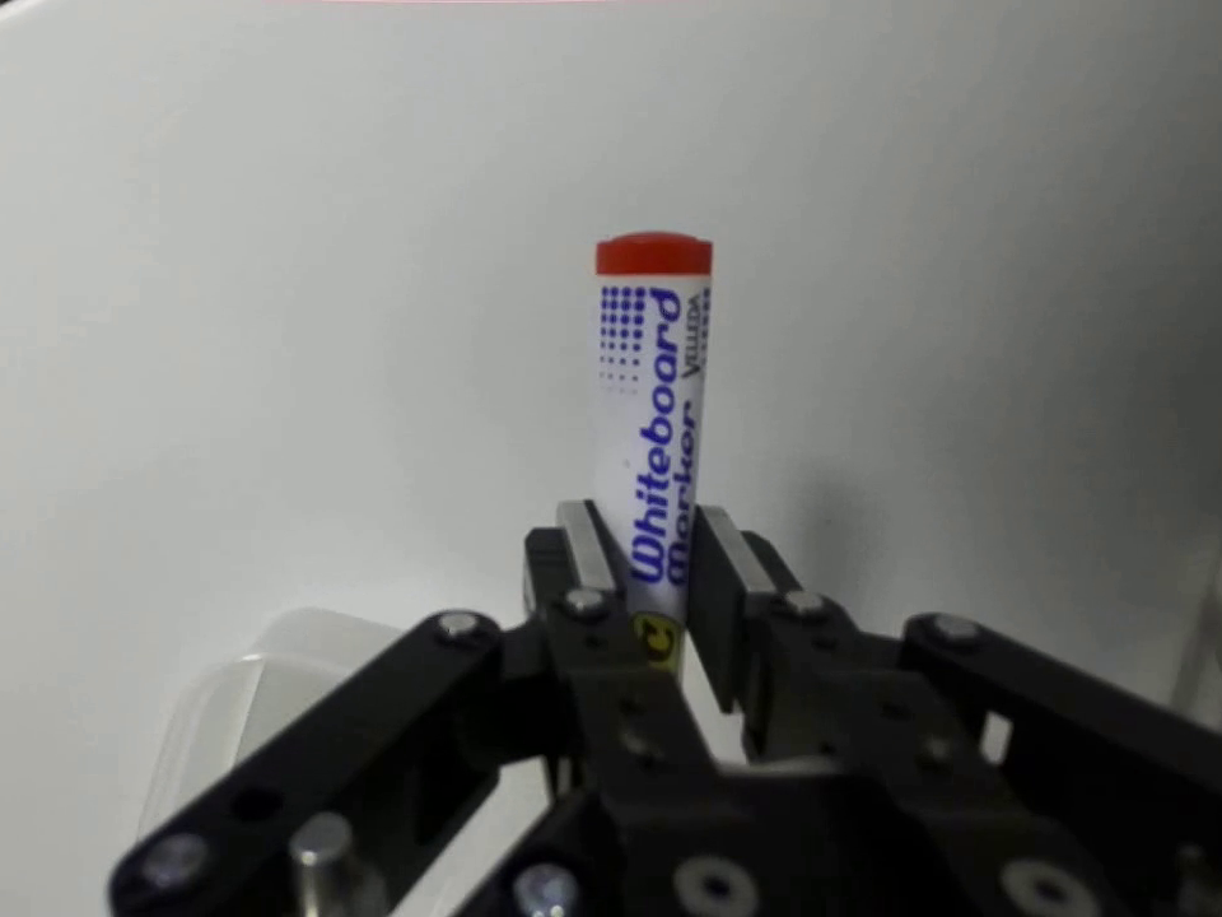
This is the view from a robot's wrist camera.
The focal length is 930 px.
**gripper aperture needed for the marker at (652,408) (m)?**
Maybe 0.018 m.

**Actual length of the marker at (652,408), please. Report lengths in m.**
It comes to about 0.065 m.

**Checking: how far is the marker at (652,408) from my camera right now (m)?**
About 0.157 m from the camera.

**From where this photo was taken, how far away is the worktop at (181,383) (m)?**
The camera is 0.269 m from the worktop at (181,383).

